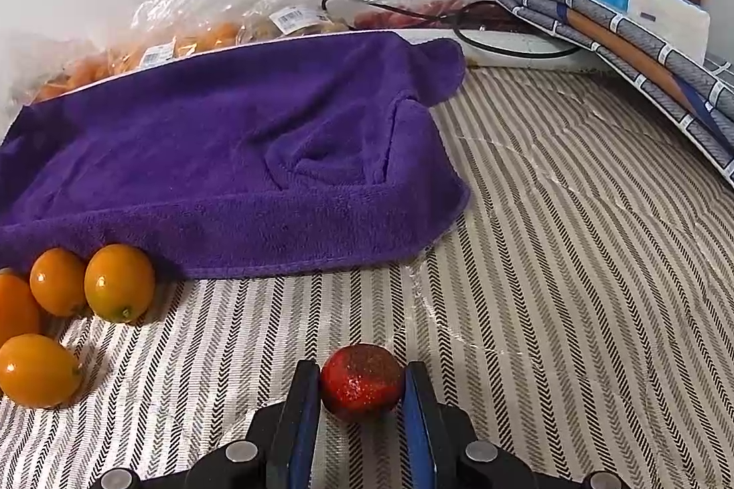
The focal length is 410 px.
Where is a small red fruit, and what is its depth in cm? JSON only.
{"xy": [361, 382], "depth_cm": 10.6}
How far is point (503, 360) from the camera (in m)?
0.134
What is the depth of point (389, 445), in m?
0.119
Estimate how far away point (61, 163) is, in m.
0.271
